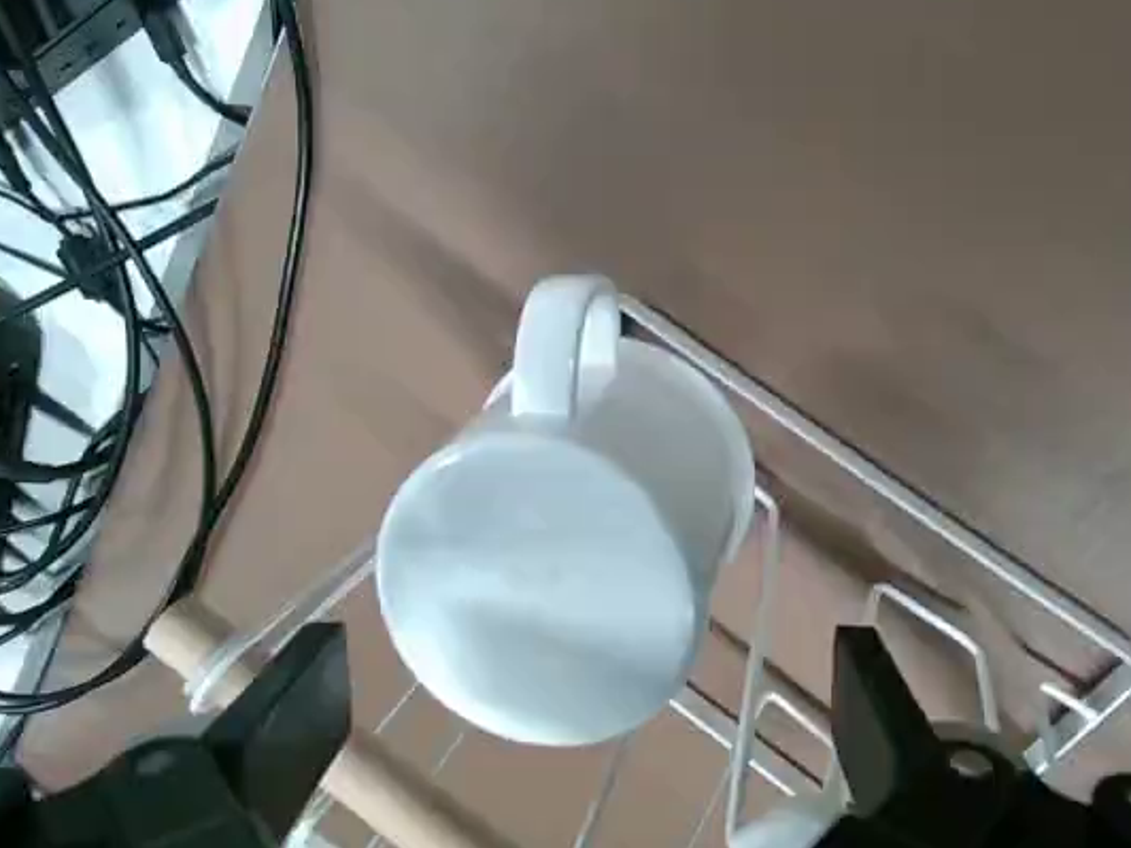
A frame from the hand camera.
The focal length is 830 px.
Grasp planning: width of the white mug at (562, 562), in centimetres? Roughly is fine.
6 centimetres
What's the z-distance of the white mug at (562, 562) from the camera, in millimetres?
Depth: 153 millimetres.
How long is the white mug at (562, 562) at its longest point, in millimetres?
97 millimetres end to end.
